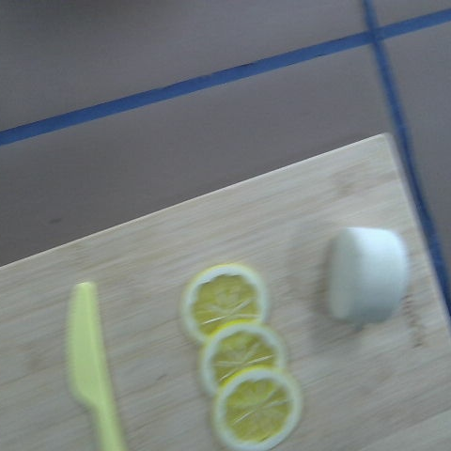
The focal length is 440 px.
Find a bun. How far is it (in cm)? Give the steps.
Pixel: (366, 273)
Opposite edges: (367, 227), (367, 323)
Size in the image = 323 - 227 = 96 px
Physical size ~ 6.3 cm
Distance from the camera = focal length * physical size / size in the image = 440 * 6.3 / 96 = 28.9 cm
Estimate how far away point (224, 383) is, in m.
0.302
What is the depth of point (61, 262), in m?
0.298
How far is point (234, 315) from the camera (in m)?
0.304
